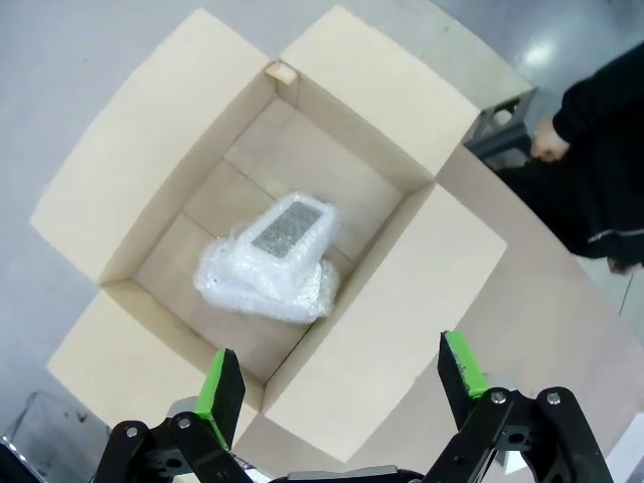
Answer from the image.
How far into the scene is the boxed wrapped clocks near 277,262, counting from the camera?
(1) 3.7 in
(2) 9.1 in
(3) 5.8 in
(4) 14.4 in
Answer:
(4) 14.4 in
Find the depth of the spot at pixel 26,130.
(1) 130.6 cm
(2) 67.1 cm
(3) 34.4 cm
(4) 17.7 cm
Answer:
(1) 130.6 cm
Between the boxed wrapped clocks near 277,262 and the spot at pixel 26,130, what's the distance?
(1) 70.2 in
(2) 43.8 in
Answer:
(1) 70.2 in
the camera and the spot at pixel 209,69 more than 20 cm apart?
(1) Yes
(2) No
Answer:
(1) Yes
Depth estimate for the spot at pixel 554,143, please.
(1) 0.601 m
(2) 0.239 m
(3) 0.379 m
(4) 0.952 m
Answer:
(1) 0.601 m
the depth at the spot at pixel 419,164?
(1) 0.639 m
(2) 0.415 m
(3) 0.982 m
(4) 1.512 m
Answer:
(2) 0.415 m
